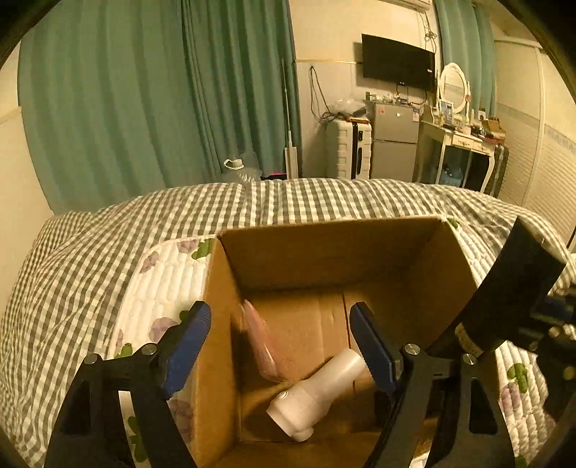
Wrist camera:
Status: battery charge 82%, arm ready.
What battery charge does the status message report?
The battery charge is 82%.

Work out how far the bed seen at (108, 234) is from the camera's viewpoint. In cm, please.
32

farther from camera: the point seen at (317, 392) than the spot at (193, 196)? Write 1 for yes and 0 for no.
0

Which is farther out, the spot at (433, 111) or the spot at (159, 359)?
spot at (433, 111)

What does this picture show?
It shows a bedroom where robot grippers are positioned around an open cardboard box on a bed, with a couple of objects inside the box.

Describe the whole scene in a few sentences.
An open cardboard box sits on a bed with checked and floral-patterned bedding, and dark gripper fingers reach in from the bottom of the view. Inside the box are a white cylindrical object with a wider head and a pinkish object, and another gripper at the right holds something dark. Behind the bed are green curtains, a wall-mounted screen, a suitcase, a small fridge and a dressing table with a mirror.

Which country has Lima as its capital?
Peru

I'd like the distance from the camera to the spot at (425, 226). In cm, please.
18

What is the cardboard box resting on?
A bed

